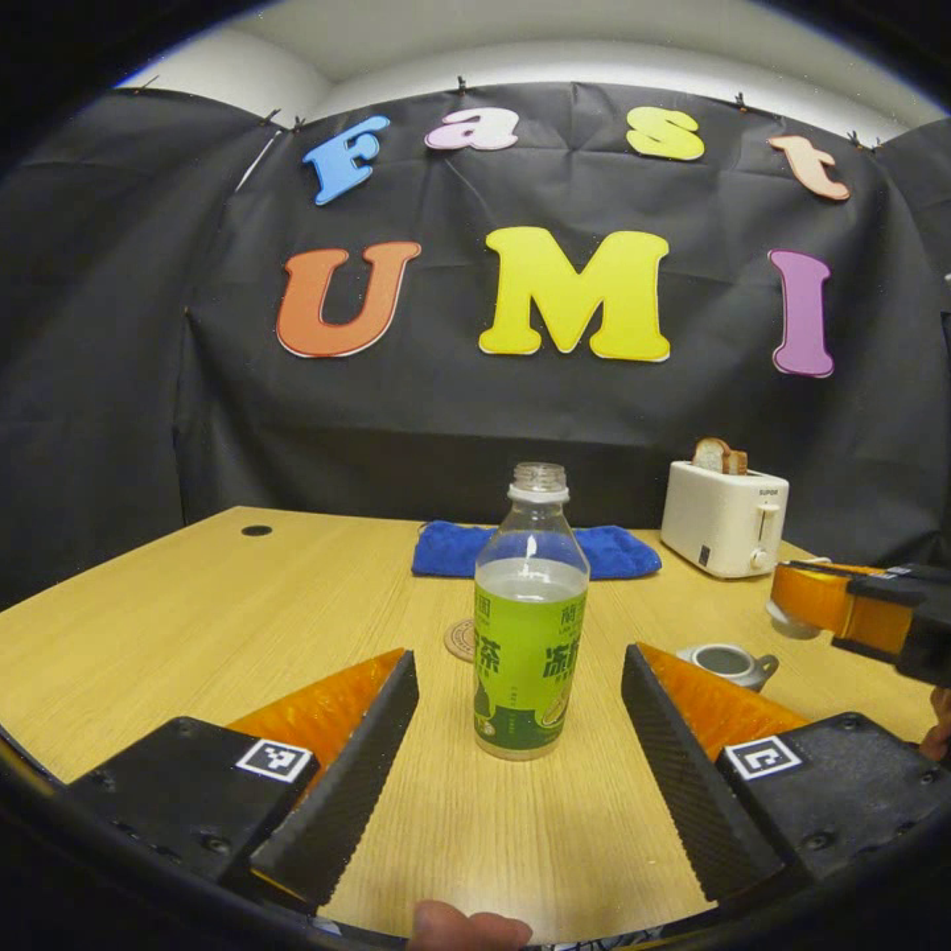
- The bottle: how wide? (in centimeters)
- ~4.9 cm.
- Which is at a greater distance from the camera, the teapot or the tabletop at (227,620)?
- The tabletop.
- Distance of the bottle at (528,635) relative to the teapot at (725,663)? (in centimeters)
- ~14.0 cm.
